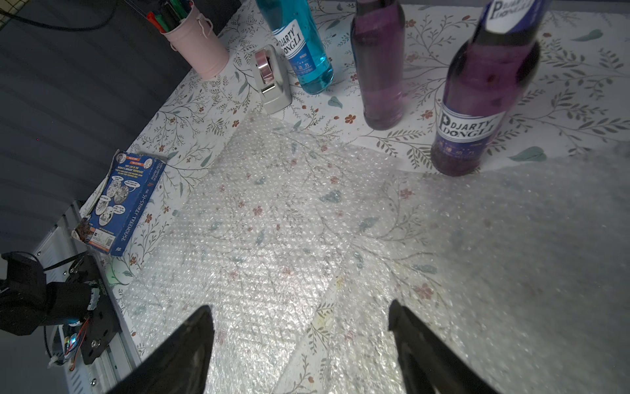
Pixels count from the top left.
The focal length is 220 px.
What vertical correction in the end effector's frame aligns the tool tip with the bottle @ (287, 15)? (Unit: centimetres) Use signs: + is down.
-14.4

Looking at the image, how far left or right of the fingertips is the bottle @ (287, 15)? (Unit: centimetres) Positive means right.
-2.3

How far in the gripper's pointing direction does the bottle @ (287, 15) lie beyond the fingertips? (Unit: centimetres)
24.2

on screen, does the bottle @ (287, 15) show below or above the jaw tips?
above

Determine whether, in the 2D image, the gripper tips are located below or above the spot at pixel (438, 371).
above

